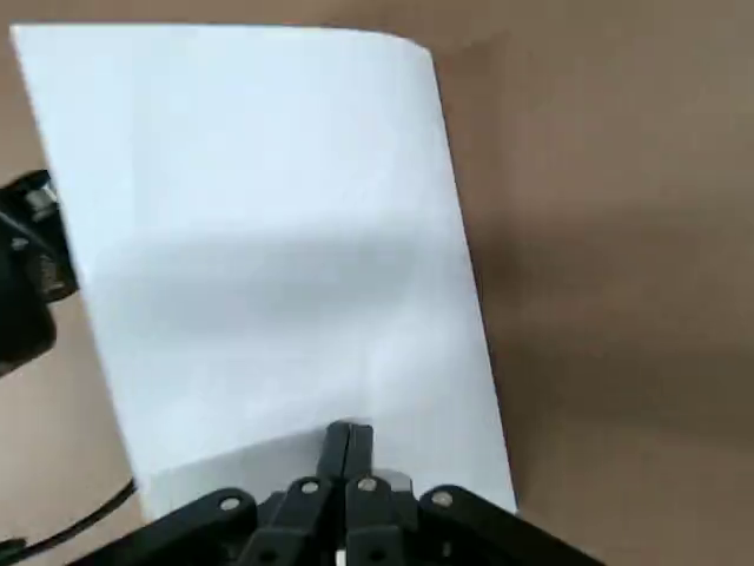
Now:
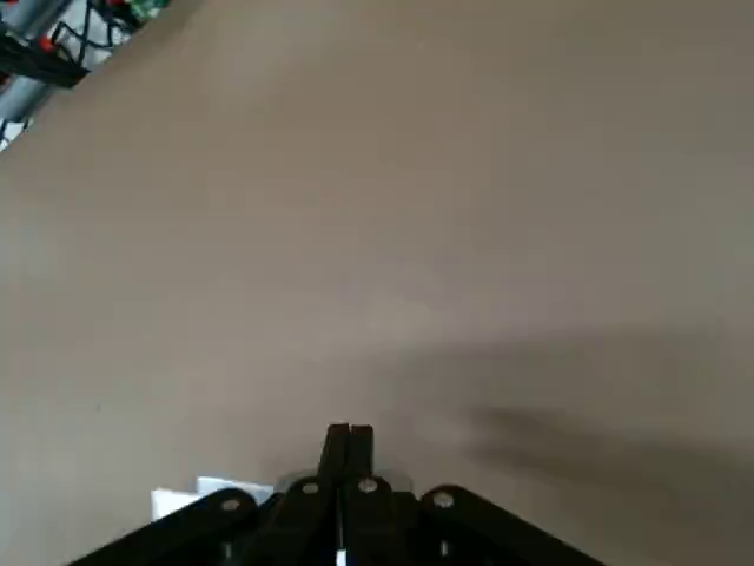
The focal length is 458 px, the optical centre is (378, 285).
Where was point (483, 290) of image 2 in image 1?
out of view
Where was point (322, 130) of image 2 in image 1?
out of view
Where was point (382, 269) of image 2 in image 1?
out of view
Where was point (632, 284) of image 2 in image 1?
out of view
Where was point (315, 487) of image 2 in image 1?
on the gripper
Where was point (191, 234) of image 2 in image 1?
out of view
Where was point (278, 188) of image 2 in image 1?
out of view
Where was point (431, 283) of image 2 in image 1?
out of view
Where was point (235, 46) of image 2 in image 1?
out of view
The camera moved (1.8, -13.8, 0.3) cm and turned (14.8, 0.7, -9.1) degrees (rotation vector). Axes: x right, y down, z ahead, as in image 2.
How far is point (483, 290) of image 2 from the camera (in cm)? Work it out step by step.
In image 1: out of view, so can't triangulate
Depth by eye ~ 19.1 cm
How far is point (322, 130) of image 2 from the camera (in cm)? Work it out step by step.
In image 1: out of view, so can't triangulate
Depth by eye ~ 25.1 cm
